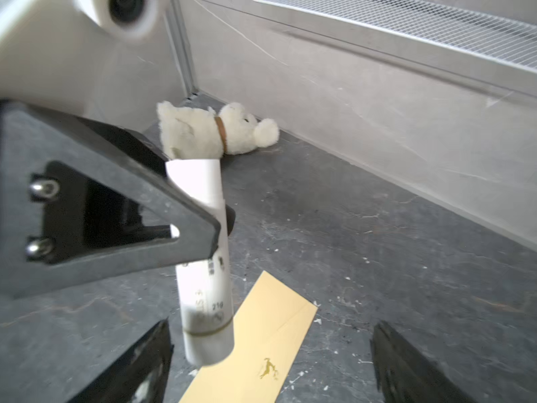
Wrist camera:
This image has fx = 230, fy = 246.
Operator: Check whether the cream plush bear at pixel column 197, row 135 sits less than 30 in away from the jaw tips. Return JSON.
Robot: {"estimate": true}
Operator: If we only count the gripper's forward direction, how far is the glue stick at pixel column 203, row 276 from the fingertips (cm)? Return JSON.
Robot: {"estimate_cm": 1.4}
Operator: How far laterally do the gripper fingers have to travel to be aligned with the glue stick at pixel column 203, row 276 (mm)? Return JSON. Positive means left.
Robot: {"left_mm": 30}
